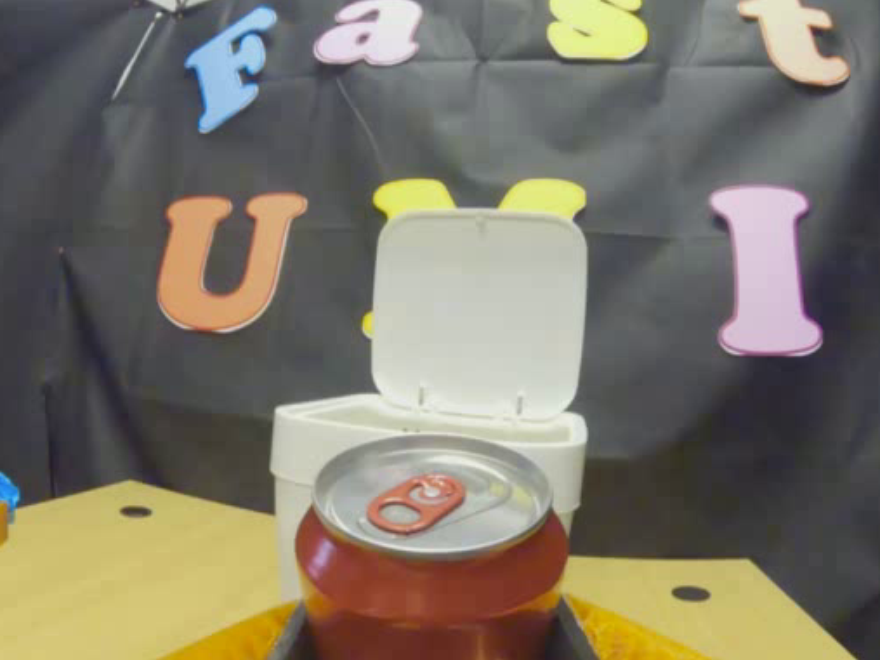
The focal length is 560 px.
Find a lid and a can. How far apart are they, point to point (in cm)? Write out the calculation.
Lid: pixel (476, 268), depth ≈ 49.2 cm
Can: pixel (429, 537), depth ≈ 10.6 cm
Difference across the image ≈ 13.7 cm
Depth difference = 49.2 − 10.6 = 38.6 cm
Total distance = √(difference across the image² + depth difference²) = √(13.7² + 38.6²) = 41.0 cm
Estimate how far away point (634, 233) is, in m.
0.804
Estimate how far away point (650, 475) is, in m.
0.778
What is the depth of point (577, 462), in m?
0.306
